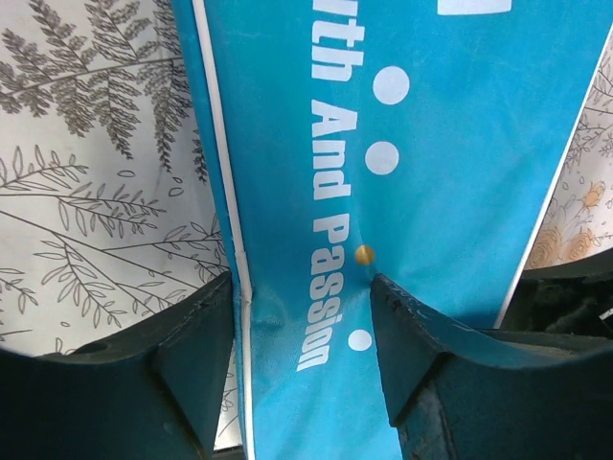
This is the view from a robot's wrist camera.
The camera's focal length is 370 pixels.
Input: How far do the arm's fingertips sit from the blue fabric near <306, 288> (centimeters)?
Output: About 0.8 centimeters.
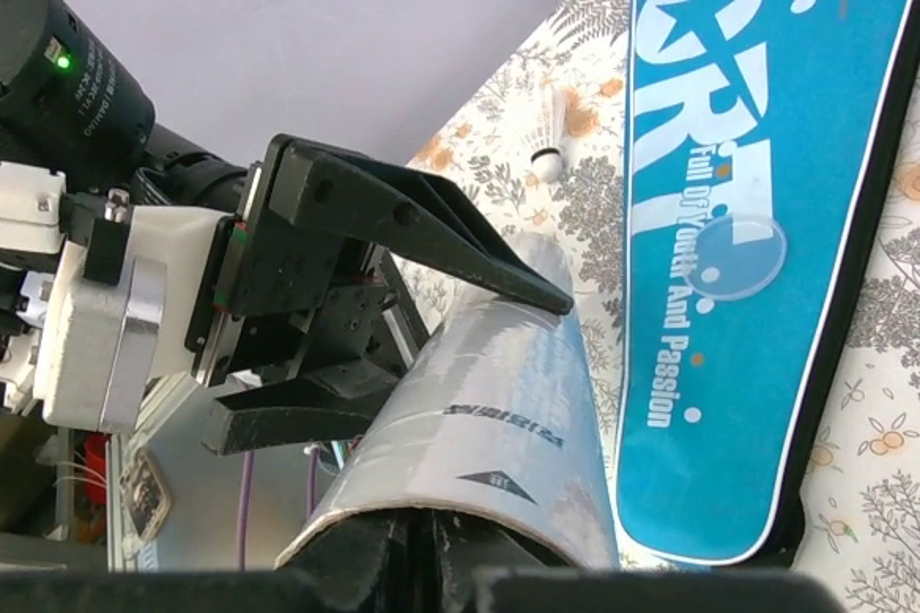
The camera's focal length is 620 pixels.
Input: How far do the arm's fingertips sit from the cover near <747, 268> (centimeters)?
Output: About 35.4 centimeters.
